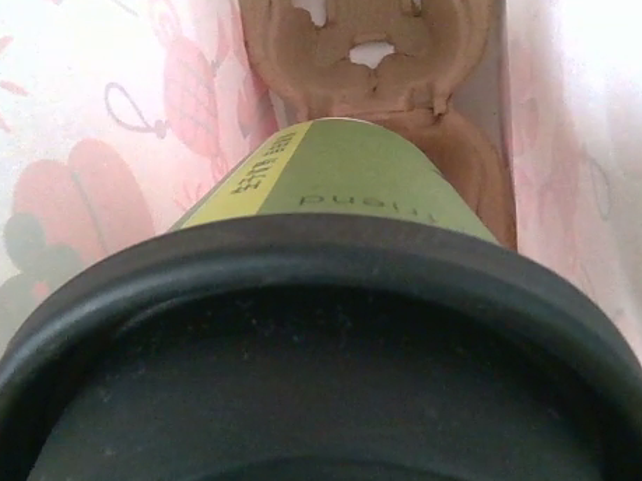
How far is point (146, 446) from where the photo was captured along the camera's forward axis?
0.049 m

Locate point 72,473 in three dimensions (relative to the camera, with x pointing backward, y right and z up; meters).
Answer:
(-0.052, -0.025, -0.023)

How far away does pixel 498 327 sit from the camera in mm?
57

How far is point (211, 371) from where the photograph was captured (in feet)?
0.172

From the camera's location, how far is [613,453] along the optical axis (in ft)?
0.206

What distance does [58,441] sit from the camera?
57mm

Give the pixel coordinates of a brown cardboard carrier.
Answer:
(357, 21)

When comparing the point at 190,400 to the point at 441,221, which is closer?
the point at 190,400

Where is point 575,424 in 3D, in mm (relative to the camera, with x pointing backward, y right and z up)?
(-59, 28, -20)

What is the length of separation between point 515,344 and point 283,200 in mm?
34

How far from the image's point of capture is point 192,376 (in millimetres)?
53

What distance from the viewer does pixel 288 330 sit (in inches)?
2.15

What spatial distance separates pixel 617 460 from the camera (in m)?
0.063

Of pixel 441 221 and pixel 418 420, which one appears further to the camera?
pixel 441 221

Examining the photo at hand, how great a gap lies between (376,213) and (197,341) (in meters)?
0.025

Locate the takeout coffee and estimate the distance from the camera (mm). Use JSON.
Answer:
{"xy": [329, 358], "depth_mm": 52}

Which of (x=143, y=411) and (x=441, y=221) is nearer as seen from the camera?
(x=143, y=411)
